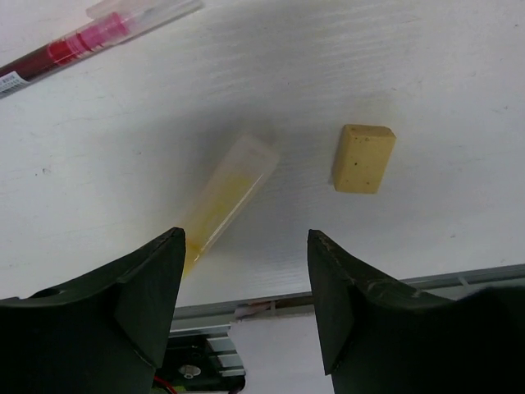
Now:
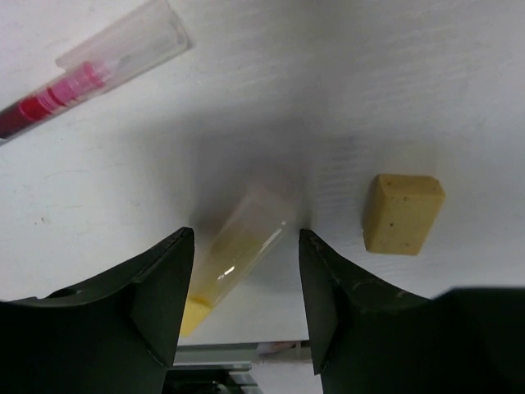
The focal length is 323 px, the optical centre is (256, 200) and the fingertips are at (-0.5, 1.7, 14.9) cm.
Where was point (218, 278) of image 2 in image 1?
[209, 222]
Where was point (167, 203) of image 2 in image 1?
[167, 152]
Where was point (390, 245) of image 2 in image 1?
[354, 183]
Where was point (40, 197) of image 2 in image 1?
[46, 146]
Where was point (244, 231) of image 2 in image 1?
[235, 171]
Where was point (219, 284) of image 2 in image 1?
[209, 228]
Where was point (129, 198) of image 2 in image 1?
[132, 146]
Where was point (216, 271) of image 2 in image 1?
[208, 215]
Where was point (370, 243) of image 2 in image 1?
[338, 182]
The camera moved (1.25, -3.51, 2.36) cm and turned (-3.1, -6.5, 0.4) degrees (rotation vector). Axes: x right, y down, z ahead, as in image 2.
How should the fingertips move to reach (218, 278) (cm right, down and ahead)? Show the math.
Same point in image 1: (209, 222)
Lens distortion: small
With the camera's turn undone = (209, 222) rotated by (3.1, 6.5, -0.4) degrees = (246, 205)
Shift in y = 205 - 278 = -73 px
Pixels from centre = 205 - 200 = 5 px
Depth = (focal length · move down - pixels from centre · move ahead) / shift = (323 · (-3.51) - 5 · 2.36) / (-73) = (-1133.73 - 11.8) / (-73) = -1145.53 / (-73) = 15.7 cm
Right of the camera = (x - centre x) · depth / focal length = (218 - 256) · 15.7 / 323 = -1.8 cm
Down from the camera = (y - centre y) · depth / focal length = (278 - 200) · 15.7 / 323 = 3.8 cm
Offset = (right, down, depth) - fingertips = (-1.8, 3.8, 15.7) - (-0.5, 1.7, 14.9) = (-1.3, 2.1, 0.8) cm
Between the fingers? no
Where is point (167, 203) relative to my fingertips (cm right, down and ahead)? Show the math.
Same point in image 1: (167, 152)
Lens distortion: small
With the camera's turn undone = (167, 152) rotated by (3.1, 6.5, -0.4) degrees = (204, 136)
Shift in y = 136 - 203 = -67 px
Pixels from centre = 136 - 200 = -64 px
Depth = (focal length · move down - pixels from centre · move ahead) / shift = (323 · (-3.51) - (-64) · 2.36) / (-67) = (-1133.73 - (-151.04)) / (-67) = -982.69 / (-67) = 14.7 cm
Right of the camera = (x - centre x) · depth / focal length = (167 - 256) · 14.7 / 323 = -4.1 cm
Down from the camera = (y - centre y) · depth / focal length = (203 - 200) · 14.7 / 323 = 0.1 cm
Offset = (right, down, depth) - fingertips = (-4.1, 0.1, 14.7) - (-0.5, 1.7, 14.9) = (-3.6, -1.6, -0.2) cm
Between the fingers? maybe
